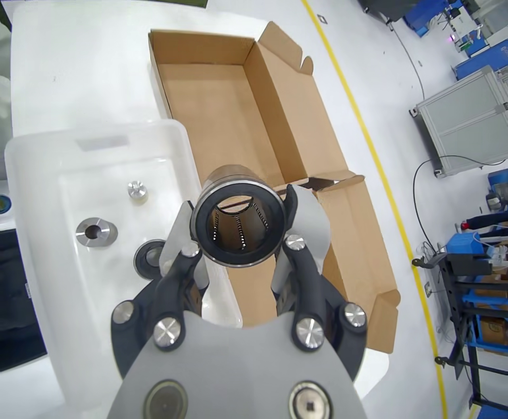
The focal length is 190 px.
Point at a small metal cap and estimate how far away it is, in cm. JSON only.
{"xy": [136, 191], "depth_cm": 26.7}
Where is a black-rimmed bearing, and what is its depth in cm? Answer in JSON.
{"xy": [149, 257], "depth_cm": 24.5}
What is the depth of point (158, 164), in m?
0.332
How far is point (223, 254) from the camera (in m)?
0.099
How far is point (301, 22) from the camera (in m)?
1.669
